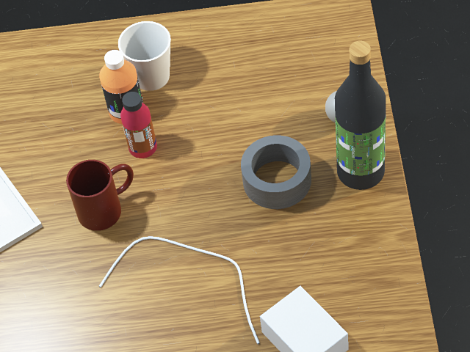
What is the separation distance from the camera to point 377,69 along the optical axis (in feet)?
7.40

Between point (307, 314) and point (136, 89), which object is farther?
point (136, 89)

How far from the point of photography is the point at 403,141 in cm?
293.0

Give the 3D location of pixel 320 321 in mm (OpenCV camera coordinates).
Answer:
(123, 210, 1936)

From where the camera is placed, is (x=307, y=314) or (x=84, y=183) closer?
(x=307, y=314)

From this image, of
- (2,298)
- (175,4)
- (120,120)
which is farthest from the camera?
(175,4)

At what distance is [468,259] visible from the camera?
274.7cm

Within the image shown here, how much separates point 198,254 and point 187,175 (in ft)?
0.50

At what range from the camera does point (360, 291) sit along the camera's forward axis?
2.02 meters

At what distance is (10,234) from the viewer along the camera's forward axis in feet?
6.97

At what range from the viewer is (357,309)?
6.563 feet

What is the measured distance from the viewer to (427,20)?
312.0cm

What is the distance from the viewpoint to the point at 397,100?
3.00 meters

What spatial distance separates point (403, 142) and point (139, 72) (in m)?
0.89

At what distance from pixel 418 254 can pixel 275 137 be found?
295mm

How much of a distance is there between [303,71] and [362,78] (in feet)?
1.14

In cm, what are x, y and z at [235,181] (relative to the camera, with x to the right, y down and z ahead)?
(0.1, 0.9, 215.0)
